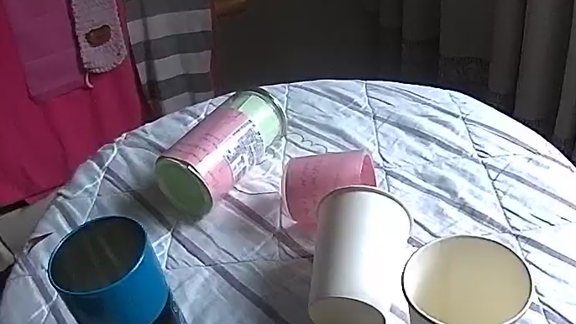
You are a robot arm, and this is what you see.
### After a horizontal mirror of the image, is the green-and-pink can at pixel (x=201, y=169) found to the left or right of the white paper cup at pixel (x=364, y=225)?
Right.

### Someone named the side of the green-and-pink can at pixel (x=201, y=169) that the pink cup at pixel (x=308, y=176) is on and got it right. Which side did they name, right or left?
Right.

